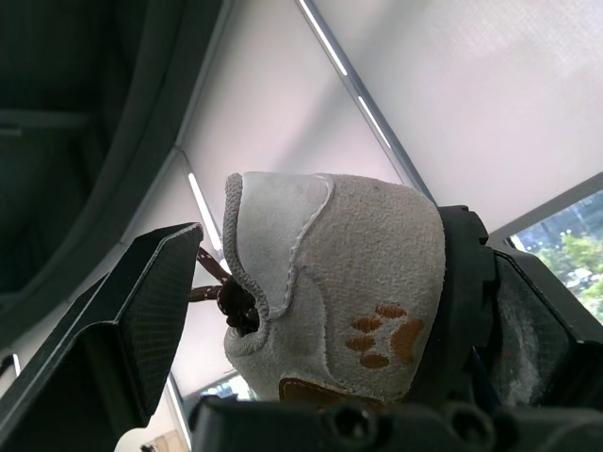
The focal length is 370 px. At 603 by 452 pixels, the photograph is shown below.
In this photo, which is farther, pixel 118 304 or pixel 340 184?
pixel 340 184

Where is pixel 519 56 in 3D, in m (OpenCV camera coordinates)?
(0.454, -0.347, 0.758)

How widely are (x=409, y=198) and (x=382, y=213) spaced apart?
0.012 meters

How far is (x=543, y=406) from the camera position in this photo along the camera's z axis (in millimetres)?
69

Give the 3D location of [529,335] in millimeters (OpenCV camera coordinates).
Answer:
(46, 23, 74)

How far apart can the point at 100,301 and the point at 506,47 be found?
0.930 metres

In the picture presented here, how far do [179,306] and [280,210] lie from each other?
0.034 m

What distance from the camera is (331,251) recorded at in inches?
3.33

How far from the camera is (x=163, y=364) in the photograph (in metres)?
0.077

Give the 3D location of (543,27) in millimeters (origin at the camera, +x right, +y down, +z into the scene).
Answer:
(477, -384, 718)

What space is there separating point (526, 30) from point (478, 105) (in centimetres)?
16.5

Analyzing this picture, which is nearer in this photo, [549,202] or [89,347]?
[89,347]

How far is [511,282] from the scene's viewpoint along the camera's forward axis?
82mm

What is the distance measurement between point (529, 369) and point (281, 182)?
0.238 ft

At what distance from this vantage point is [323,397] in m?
0.088

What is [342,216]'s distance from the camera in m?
0.088

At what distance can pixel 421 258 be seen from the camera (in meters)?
0.085

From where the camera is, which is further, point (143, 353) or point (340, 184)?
point (340, 184)

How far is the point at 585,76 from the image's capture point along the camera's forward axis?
0.691m

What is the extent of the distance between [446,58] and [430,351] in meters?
0.934

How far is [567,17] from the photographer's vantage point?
68.8 cm

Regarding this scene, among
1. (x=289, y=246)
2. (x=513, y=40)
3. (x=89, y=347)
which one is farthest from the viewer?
(x=513, y=40)

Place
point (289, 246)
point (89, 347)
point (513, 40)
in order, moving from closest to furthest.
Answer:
point (89, 347), point (289, 246), point (513, 40)
